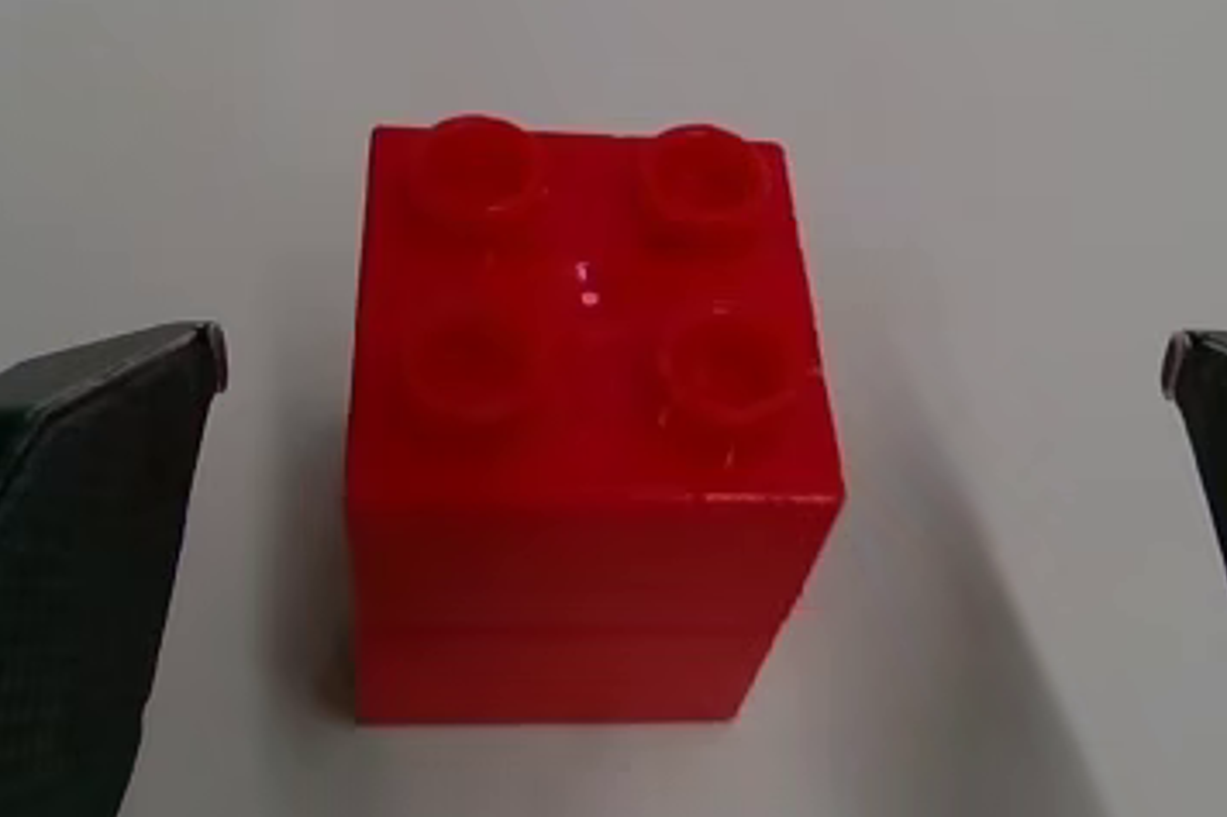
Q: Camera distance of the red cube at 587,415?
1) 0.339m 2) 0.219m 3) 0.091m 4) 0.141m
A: 3
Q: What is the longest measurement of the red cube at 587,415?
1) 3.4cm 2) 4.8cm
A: 2
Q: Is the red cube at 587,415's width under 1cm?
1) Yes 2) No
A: 2
